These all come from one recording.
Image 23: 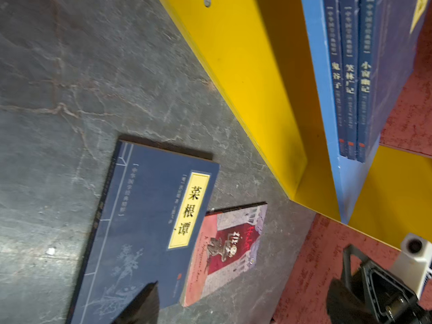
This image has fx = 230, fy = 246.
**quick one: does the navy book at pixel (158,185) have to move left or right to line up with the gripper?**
right

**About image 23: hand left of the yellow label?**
no

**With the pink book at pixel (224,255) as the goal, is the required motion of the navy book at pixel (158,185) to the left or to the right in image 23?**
right

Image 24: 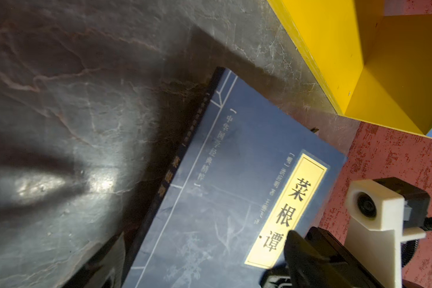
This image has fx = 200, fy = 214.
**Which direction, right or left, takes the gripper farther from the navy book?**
left

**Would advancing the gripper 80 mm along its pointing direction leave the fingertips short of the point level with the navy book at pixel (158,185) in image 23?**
yes

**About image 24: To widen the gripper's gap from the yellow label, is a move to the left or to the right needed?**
left

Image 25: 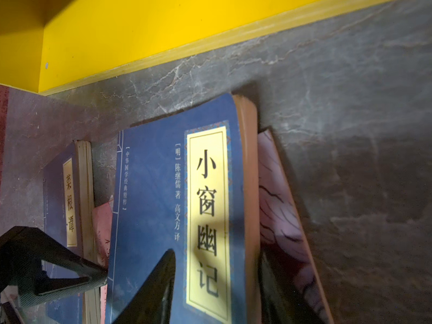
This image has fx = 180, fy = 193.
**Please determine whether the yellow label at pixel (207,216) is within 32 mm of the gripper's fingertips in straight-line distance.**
yes

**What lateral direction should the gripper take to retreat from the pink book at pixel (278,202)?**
left

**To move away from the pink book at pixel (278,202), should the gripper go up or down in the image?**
down

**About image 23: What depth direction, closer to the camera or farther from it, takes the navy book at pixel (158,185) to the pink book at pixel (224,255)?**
farther

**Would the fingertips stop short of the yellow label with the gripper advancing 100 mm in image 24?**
no

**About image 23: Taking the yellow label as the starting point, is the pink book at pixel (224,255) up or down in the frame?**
down

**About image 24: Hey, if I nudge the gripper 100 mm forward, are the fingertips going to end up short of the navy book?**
no

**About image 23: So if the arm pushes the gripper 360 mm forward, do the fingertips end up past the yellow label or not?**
yes

